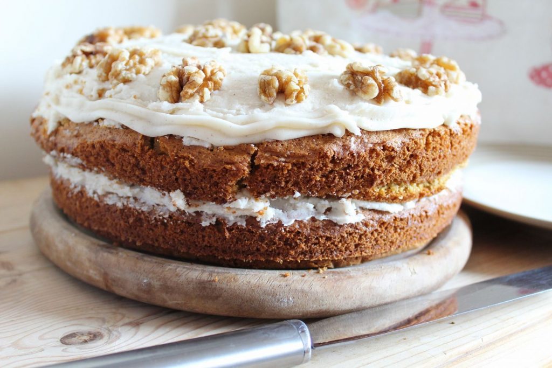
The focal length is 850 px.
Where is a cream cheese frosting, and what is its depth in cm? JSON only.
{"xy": [246, 103], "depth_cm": 38.9}
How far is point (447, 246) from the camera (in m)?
0.440
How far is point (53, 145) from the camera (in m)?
0.433
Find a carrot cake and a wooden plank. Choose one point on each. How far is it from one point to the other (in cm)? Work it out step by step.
Carrot cake: at (256, 145), depth ≈ 37.8 cm
Wooden plank: at (246, 282), depth ≈ 38.5 cm
Difference across the image ≈ 6.2 cm
Depth difference = 38.5 − 37.8 = 0.7 cm
Total distance = √(difference across the image² + depth difference²) = √(6.2² + 0.7²) = 6.2 cm
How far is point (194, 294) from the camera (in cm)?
38.5
